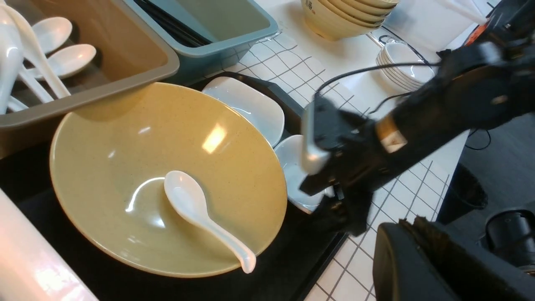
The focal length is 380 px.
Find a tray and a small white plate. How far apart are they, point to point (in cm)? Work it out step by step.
Tray: at (294, 259), depth ≈ 44.8 cm
Small white plate: at (249, 103), depth ≈ 57.2 cm
Difference across the image ≈ 21.2 cm
Depth difference = 57.2 - 44.8 = 12.4 cm
Distance = sqrt(difference across the image^2 + depth difference^2) = sqrt(21.2^2 + 12.4^2) = 24.6 cm
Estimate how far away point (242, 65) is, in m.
0.67
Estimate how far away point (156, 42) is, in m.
0.45
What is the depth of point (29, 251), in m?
0.20
